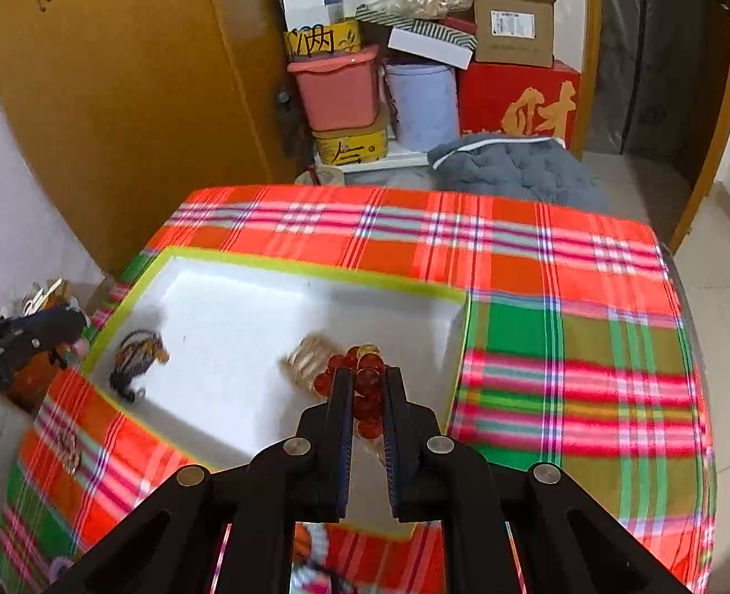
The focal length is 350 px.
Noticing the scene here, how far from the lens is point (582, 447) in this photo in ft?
0.548

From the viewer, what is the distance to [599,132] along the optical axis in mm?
1227

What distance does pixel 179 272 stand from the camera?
31.0 cm

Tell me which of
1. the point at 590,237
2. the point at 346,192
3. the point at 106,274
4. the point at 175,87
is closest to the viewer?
the point at 590,237

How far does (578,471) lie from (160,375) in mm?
308

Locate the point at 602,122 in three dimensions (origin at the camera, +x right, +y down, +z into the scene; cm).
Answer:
(111.8, -81.5, 118.2)

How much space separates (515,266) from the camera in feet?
0.870

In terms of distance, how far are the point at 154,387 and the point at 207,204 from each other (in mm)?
251

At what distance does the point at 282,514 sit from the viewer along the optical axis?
0.053 metres

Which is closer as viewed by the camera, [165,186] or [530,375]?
[530,375]

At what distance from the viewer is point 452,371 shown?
202 millimetres

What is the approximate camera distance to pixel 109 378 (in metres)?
0.231

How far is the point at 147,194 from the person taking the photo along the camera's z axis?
747 millimetres

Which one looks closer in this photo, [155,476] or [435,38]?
[155,476]

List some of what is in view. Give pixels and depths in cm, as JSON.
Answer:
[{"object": "table", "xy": [563, 342], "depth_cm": 21.5}, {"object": "tray", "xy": [310, 275], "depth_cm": 25.6}]

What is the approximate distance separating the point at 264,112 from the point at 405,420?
763mm

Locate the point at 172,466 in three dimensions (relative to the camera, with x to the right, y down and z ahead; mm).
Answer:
(-134, 119, 193)

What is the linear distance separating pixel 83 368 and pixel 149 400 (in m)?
0.072
